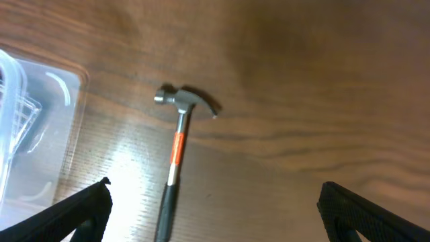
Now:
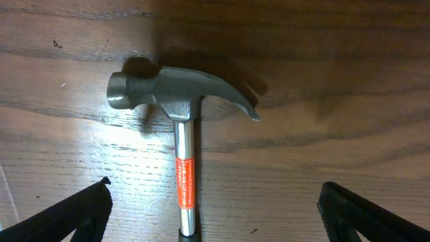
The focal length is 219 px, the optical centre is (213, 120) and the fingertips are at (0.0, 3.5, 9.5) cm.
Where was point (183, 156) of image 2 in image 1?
[179, 131]
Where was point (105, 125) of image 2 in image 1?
[144, 114]
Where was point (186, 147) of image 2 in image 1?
[181, 127]
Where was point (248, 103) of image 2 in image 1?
[213, 112]
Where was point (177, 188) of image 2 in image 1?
[172, 151]
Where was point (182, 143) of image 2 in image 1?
[180, 124]
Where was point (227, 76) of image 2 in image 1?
[206, 99]
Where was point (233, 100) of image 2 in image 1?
[206, 107]
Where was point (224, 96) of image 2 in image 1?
[203, 105]
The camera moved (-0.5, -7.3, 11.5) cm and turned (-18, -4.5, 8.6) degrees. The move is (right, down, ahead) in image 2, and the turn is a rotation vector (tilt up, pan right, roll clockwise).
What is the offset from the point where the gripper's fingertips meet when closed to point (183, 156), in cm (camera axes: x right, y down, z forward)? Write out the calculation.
Match in image 1: (179, 131)
Lens distortion: small
With the camera's turn undone = (179, 131) rotated by (18, 4.5, -8.6) degrees = (193, 65)
Parallax in y = 65 - 156 = -91 px
Pixels from centre = 65 - 120 = -55 px
Depth = (focal length * move down - pixels from centre * move ahead) / parallax = (219 * (-7.3) - (-55) * 11.5) / (-91) = (-1598.7 - (-632.5)) / (-91) = -966.2 / (-91) = 10.6 cm
Right of the camera = (x - centre x) * depth / focal length = (183 - 213) * 10.6 / 219 = -1.5 cm
Down from the camera = (y - centre y) * depth / focal length = (156 - 120) * 10.6 / 219 = 1.7 cm
From the fingertips = (right, down, depth) - fingertips = (-1.5, 1.7, 10.6) - (0.0, 3.5, 9.5) = (-1.5, -1.8, 1.1) cm
Between the fingers? no
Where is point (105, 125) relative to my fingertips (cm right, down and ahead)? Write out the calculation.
Match in image 1: (144, 114)
Lens distortion: small
With the camera's turn undone = (144, 114) rotated by (18, 4.5, -8.6) degrees = (154, 53)
Parallax in y = 53 - 125 = -72 px
Pixels from centre = 53 - 120 = -67 px
Depth = (focal length * move down - pixels from centre * move ahead) / parallax = (219 * (-7.3) - (-67) * 11.5) / (-72) = (-1598.7 - (-770.5)) / (-72) = -828.2 / (-72) = 11.5 cm
Right of the camera = (x - centre x) * depth / focal length = (105 - 213) * 11.5 / 219 = -5.7 cm
Down from the camera = (y - centre y) * depth / focal length = (125 - 120) * 11.5 / 219 = 0.3 cm
From the fingertips = (right, down, depth) - fingertips = (-5.7, 0.3, 11.5) - (0.0, 3.5, 9.5) = (-5.7, -3.2, 2.0) cm
Between the fingers? no
